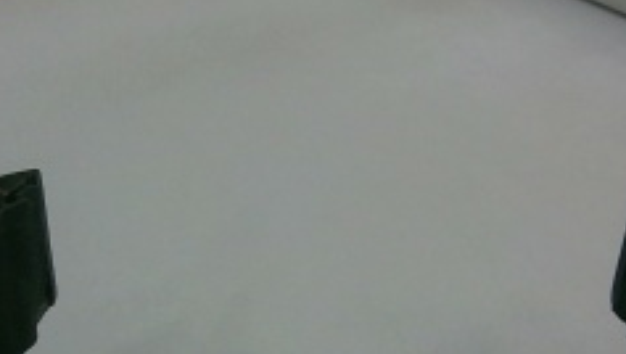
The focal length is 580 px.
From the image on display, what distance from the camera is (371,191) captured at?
0.809 ft

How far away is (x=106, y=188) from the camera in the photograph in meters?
0.24

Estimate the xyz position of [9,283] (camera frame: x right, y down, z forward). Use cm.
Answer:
(-4.0, 1.4, 7.3)

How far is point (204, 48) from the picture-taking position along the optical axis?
33.1cm

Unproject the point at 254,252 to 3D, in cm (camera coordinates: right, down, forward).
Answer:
(-2.2, 2.8, 21.6)

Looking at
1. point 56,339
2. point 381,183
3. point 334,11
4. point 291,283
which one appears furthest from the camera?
point 334,11

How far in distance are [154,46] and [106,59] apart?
0.097 feet

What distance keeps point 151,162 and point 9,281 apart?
0.595 feet

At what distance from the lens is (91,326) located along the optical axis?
185mm

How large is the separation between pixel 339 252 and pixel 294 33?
18.0cm

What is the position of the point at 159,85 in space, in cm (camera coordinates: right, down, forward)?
(-8.1, -4.8, 29.8)

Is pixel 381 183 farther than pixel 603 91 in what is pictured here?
No

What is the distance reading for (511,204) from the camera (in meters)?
0.25

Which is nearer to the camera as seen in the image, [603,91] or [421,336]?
[421,336]

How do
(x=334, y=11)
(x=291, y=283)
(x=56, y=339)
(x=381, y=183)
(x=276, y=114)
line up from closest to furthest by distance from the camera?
(x=56, y=339) < (x=291, y=283) < (x=381, y=183) < (x=276, y=114) < (x=334, y=11)

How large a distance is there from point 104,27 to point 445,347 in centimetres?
27.3

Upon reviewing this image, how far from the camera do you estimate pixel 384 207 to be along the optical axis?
0.24 metres

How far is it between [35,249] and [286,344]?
0.394 feet

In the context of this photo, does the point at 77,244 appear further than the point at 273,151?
No

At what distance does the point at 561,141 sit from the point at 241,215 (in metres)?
0.16

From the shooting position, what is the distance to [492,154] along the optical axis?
0.27 m

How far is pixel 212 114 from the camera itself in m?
0.28

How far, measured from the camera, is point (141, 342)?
0.18 meters
